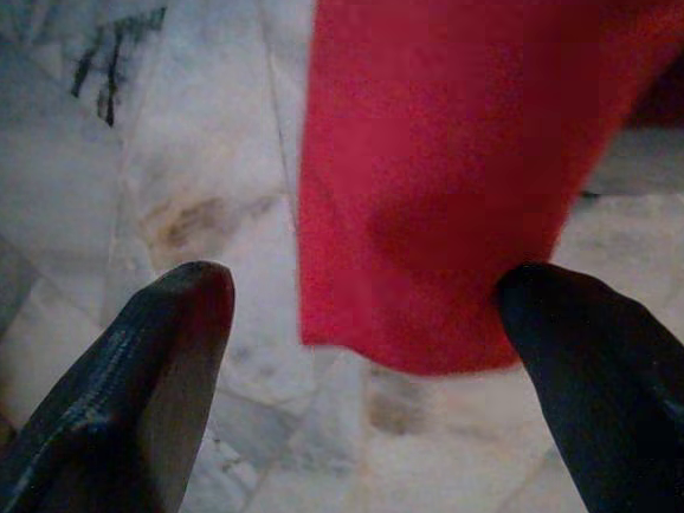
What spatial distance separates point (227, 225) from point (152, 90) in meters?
0.236

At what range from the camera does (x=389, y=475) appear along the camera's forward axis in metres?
0.673

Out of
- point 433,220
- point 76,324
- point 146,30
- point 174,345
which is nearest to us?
point 174,345

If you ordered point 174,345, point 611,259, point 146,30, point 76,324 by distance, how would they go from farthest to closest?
point 76,324, point 146,30, point 611,259, point 174,345

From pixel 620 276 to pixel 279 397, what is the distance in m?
0.481

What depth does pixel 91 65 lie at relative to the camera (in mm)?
740

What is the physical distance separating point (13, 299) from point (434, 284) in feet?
3.105

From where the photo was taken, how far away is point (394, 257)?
0.309 ft

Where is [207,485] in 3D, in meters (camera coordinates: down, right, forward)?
(0.361, -0.211, 0.754)

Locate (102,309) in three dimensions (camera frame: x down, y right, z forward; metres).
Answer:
(0.086, -0.392, 0.778)

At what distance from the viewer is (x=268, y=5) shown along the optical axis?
64.7 cm

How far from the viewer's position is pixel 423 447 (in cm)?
65.4

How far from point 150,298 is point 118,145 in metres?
0.760

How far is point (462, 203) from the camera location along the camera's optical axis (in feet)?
0.272

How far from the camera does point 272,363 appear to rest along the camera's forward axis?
0.700 metres

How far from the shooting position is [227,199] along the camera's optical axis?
69.5 centimetres

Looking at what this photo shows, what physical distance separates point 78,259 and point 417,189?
833 millimetres

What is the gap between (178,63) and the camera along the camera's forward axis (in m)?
0.692

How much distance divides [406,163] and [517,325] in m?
0.035

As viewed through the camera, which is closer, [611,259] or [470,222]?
[470,222]

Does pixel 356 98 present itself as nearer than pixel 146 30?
Yes

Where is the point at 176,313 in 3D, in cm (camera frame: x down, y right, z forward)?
(0.9, -2.4, 7.1)

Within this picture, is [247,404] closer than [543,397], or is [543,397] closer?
[543,397]
